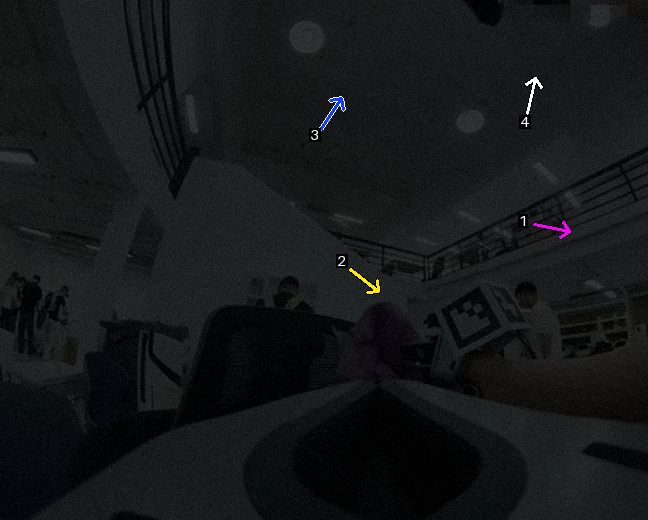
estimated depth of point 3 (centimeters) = 418
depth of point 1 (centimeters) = 214
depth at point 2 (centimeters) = 337
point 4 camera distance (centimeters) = 231
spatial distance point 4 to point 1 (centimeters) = 273
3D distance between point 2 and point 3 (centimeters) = 384
